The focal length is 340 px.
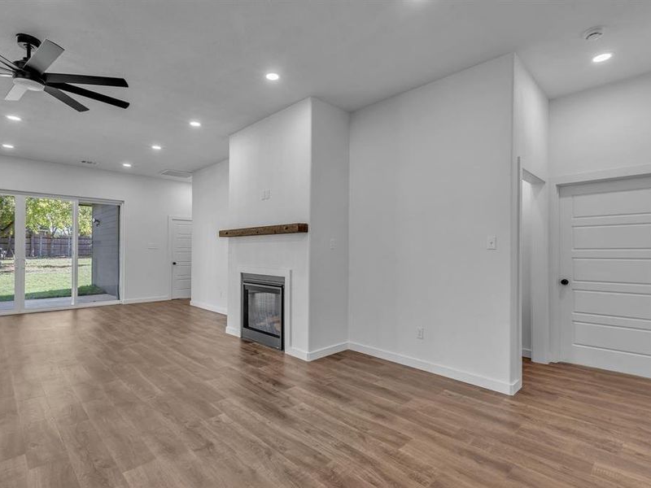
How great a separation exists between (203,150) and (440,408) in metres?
5.41

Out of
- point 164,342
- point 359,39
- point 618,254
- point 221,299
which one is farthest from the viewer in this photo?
point 221,299

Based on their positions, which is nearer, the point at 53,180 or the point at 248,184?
the point at 248,184

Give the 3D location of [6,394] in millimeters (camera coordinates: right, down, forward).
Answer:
(-2744, 1292, 2782)

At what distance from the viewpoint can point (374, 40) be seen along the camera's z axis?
9.35 feet

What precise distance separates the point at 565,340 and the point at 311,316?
9.34 ft

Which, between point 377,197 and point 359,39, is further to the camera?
point 377,197

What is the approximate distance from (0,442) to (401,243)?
11.9 feet

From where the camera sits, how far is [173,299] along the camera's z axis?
8054 mm

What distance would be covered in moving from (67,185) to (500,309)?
7.98 meters

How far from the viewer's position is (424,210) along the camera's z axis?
360 centimetres

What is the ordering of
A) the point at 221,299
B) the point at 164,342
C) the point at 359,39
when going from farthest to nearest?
the point at 221,299
the point at 164,342
the point at 359,39

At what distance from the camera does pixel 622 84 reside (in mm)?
3534

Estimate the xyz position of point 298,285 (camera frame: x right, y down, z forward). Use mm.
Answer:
(-330, 486, 3959)

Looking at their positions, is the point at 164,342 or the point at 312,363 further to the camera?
the point at 164,342

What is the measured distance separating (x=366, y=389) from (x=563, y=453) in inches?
55.6

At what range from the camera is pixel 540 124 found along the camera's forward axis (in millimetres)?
3708

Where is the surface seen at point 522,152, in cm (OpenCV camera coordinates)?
(183, -86, 322)

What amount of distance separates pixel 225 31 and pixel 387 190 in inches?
88.7

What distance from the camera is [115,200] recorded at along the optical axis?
731 cm

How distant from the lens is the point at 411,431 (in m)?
2.34

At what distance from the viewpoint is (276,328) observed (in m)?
4.25

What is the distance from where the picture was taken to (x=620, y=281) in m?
3.56
